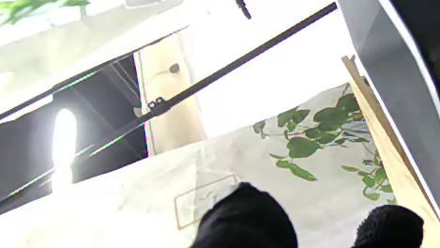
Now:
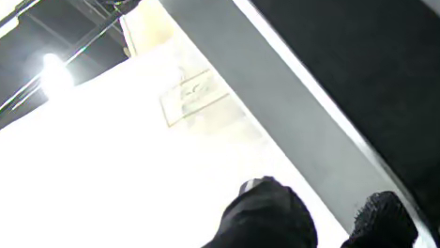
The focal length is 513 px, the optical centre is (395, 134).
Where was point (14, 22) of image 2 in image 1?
[49, 98]
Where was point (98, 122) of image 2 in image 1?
[112, 214]
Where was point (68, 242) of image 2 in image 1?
out of view
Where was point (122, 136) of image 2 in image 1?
[133, 231]
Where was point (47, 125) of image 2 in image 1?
[64, 209]
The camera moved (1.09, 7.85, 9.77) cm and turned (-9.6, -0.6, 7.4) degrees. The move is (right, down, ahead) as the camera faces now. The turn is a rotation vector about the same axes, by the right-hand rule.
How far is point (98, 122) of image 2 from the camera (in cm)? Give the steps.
Match in image 1: (112, 214)
Lens distortion: small
With the camera's turn undone = (112, 214) rotated by (9.6, 0.6, -7.4) degrees = (131, 162)
Disparity in y = 162 - 122 = 40 px
Pixels from centre = 162 - 134 = 28 px
Depth = (focal length * move down - pixels from centre * move ahead) / disparity = (513 * 7.85 - 28 * 9.77) / 40 = (4027.05 - 273.56) / 40 = 3753.49 / 40 = 93.8 cm
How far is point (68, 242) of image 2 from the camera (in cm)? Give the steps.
Match in image 1: out of view, so can't triangulate
Estimated depth: about 82.9 cm
